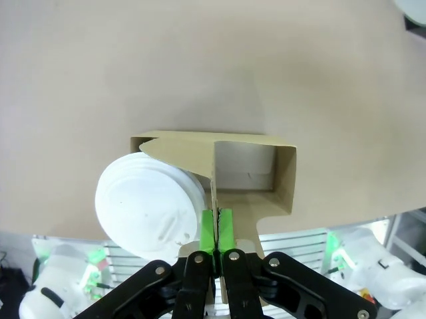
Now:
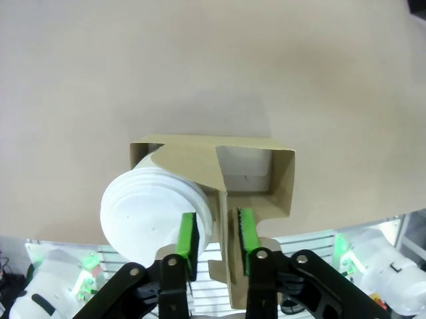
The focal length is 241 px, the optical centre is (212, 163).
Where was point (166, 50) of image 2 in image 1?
[179, 63]
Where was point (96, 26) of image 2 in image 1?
[112, 36]
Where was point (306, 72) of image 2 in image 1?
[305, 85]
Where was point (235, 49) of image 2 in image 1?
[242, 64]
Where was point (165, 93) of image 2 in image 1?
[178, 102]
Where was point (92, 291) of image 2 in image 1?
[97, 284]
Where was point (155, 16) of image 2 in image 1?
[169, 29]
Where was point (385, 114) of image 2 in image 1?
[376, 124]
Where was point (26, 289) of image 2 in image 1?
[35, 283]
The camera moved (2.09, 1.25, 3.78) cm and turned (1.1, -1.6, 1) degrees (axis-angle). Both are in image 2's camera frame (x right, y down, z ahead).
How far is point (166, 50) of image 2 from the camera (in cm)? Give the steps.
Same point in image 1: (179, 63)
Lens distortion: too large to triangulate
Estimated depth ≈ 30.7 cm
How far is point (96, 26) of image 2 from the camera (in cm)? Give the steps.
Same point in image 1: (112, 36)
Lens distortion: too large to triangulate
Estimated depth ≈ 29.0 cm
